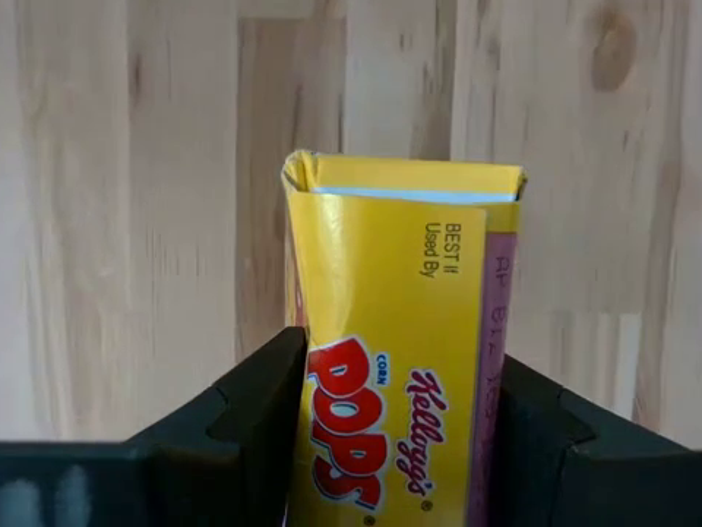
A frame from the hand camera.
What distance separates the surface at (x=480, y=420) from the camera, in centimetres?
6.8 centimetres
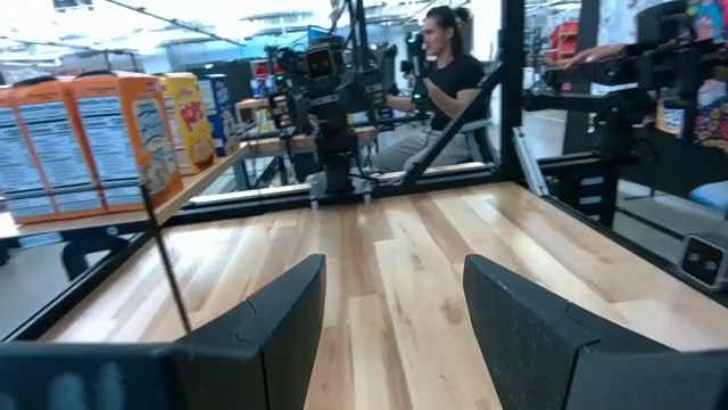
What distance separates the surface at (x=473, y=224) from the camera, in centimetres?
59.3 centimetres
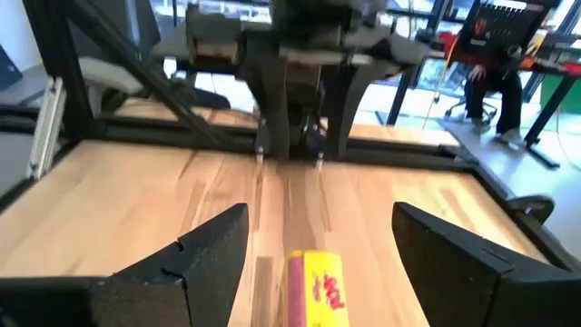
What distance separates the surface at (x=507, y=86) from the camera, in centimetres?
253.2 centimetres
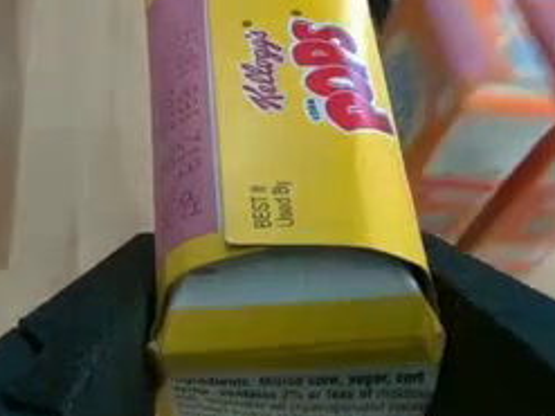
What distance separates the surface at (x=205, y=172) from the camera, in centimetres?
9.3 centimetres
